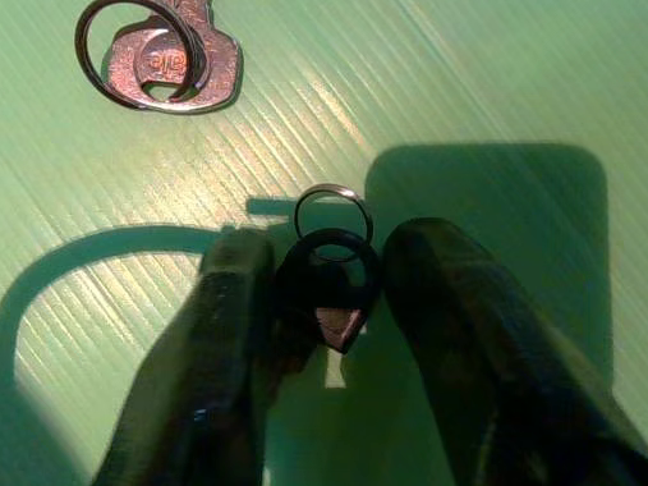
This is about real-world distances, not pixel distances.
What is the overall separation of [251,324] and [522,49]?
0.281 feet

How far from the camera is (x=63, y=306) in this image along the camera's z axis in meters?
0.11

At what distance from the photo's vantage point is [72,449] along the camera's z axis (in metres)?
0.11

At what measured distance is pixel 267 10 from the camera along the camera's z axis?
0.11m

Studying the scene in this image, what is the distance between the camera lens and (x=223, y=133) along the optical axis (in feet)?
0.36

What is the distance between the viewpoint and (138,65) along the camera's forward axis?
10.6 centimetres

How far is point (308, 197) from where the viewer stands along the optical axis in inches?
4.41

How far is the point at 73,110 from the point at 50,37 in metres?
0.02

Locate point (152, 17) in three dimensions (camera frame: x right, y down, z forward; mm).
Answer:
(-36, -47, 105)

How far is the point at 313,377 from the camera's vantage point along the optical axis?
0.356 ft

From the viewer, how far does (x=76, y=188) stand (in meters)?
0.11

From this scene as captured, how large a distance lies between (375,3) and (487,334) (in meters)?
0.08

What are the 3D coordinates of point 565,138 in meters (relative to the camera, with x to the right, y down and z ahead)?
(0.052, -0.022, 0.113)

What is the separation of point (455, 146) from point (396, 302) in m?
0.04

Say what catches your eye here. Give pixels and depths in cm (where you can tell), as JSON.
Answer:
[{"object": "thin ring", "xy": [334, 212]}, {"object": "split ring", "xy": [136, 47]}, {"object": "small dark-headed key", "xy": [329, 290], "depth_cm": 11.0}]
